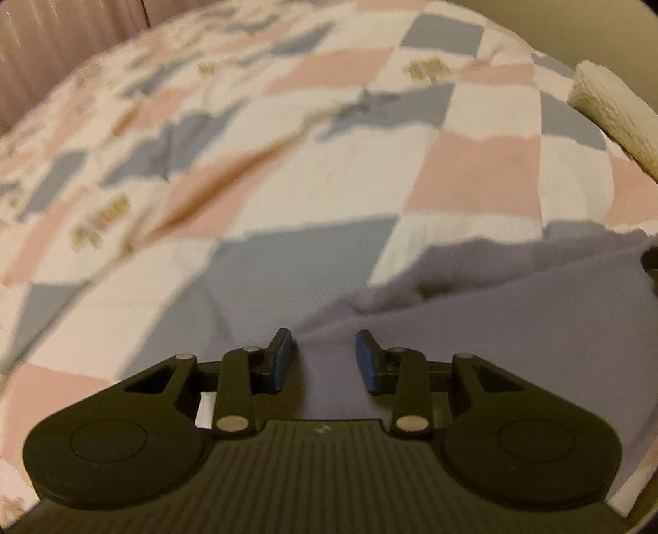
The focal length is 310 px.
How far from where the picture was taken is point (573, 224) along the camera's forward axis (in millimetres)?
213

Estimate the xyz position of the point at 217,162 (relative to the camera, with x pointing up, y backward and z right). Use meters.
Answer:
(0.100, -0.284, -0.106)

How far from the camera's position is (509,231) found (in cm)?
20.4

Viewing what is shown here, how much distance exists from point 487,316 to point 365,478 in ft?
0.450

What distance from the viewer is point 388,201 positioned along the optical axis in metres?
0.219

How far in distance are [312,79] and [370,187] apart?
0.233 m

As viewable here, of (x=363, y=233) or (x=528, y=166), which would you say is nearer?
(x=363, y=233)

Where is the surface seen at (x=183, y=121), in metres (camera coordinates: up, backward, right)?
(0.185, -0.342, -0.183)

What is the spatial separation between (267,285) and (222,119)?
241mm

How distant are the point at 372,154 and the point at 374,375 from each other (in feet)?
0.675

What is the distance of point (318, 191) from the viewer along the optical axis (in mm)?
240

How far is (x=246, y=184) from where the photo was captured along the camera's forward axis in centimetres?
26.3

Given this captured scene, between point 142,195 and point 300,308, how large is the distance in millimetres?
212

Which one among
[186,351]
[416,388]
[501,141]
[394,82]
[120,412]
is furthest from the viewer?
[394,82]

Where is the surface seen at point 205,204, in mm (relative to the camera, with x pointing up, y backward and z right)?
(54, -265, -109)

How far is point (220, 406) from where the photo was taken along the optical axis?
6.8cm

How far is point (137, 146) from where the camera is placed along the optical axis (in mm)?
320

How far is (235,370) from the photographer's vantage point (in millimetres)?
88

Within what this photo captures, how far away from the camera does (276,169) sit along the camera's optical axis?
10.48 inches

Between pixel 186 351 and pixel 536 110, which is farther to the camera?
pixel 536 110

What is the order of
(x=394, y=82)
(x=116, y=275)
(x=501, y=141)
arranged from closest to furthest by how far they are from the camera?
(x=116, y=275)
(x=501, y=141)
(x=394, y=82)

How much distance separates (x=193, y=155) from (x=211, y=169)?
0.042 m

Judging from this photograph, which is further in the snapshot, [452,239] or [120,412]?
[452,239]
